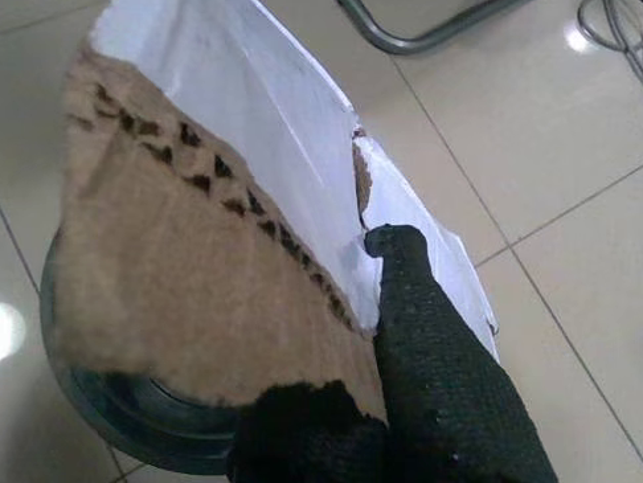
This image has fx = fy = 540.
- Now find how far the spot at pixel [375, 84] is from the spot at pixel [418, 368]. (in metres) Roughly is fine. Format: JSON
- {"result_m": 0.72}
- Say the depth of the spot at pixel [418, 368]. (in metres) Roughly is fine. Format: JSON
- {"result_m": 0.06}
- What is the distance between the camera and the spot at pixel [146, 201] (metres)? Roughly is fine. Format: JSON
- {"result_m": 0.07}
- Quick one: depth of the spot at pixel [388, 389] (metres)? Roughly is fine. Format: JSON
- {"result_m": 0.07}
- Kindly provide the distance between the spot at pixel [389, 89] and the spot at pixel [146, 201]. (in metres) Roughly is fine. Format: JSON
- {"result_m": 0.72}
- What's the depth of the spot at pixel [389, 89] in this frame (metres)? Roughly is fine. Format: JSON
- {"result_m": 0.75}
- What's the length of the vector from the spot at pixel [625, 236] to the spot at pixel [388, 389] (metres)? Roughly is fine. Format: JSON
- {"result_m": 0.83}
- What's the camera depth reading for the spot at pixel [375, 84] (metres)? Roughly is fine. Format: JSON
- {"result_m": 0.74}
